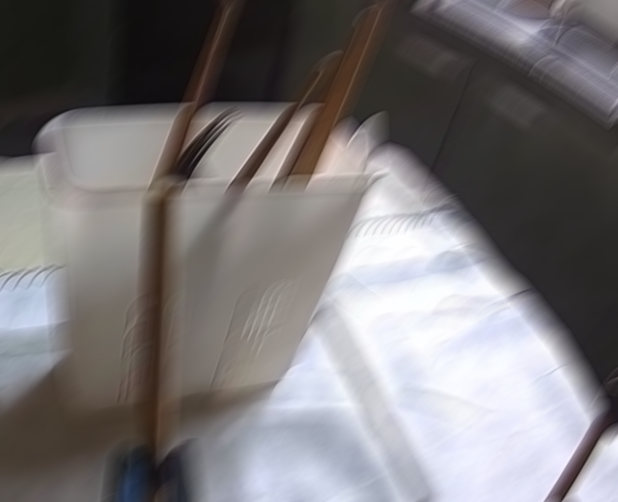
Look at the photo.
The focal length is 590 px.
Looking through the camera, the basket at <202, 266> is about 259 mm away.
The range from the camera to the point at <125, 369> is 290 mm.
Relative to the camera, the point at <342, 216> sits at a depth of 272 mm.
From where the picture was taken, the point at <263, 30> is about 1237 mm away.
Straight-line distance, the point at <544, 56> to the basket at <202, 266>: 892 mm.
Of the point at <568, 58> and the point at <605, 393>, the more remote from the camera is the point at <568, 58>.
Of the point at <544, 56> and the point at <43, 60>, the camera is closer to the point at <544, 56>.
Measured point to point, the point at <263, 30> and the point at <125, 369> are 1091 mm apart.
